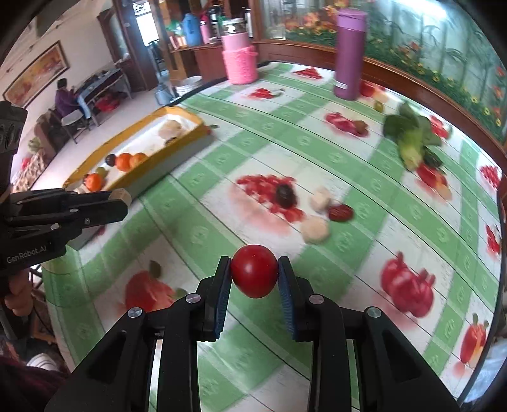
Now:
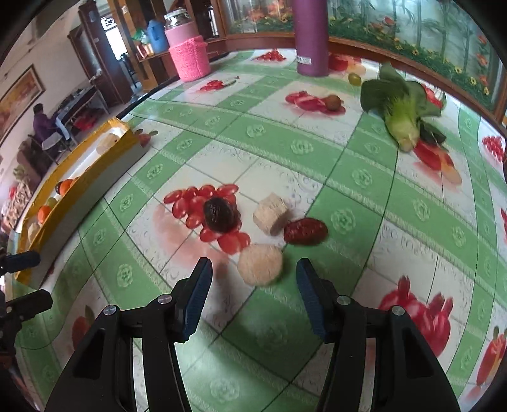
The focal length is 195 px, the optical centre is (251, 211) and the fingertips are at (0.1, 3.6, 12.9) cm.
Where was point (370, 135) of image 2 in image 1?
[385, 155]
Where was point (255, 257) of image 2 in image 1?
[313, 223]
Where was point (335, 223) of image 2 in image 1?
[357, 211]
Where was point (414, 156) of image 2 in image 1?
[415, 174]
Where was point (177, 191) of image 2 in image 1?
[247, 176]
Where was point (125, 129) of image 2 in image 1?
[194, 119]
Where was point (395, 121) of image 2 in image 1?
[405, 147]
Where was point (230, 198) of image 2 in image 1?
[291, 186]
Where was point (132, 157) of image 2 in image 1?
[201, 144]
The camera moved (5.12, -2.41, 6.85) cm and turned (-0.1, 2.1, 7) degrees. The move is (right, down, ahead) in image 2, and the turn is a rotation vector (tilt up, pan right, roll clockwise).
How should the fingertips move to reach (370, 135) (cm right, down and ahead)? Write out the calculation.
In image 1: (385, 155)
Lens distortion: too large to triangulate
Depth ≈ 18.6 cm
Right of the camera ≈ 14.0 cm
Down from the camera ≈ -9.0 cm
Offset = (right, down, depth) - fingertips = (14.0, -9.0, 18.6) - (0.1, 3.6, 12.9) = (13.9, -12.6, 5.7) cm
Between the fingers? no
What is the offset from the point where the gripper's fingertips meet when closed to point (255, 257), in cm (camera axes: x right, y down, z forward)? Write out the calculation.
In image 1: (313, 223)
Lens distortion: small
Corrected for the turn = (313, 223) rotated by (0.1, -2.1, -7) degrees = (306, 215)
Disparity in x = 306 - 255 = 51 px
Pixels from centre = 306 - 251 = 55 px
Depth = (focal length · move right - pixels from centre · move ahead) / disparity = (195 · 5.12 - 55 · 6.85) / 51 = (998.4 - 376.75) / 51 = 621.65 / 51 = 12.2 cm
Right of the camera = (x - centre x) · depth / focal length = (255 - 251) · 12.2 / 195 = 0.3 cm
Down from the camera = (y - centre y) · depth / focal length = (257 - 211) · 12.2 / 195 = 2.9 cm
Offset = (right, down, depth) - fingertips = (0.3, 2.9, 12.2) - (0.1, 3.6, 12.9) = (0.2, -0.7, -0.7) cm
Between the fingers? yes
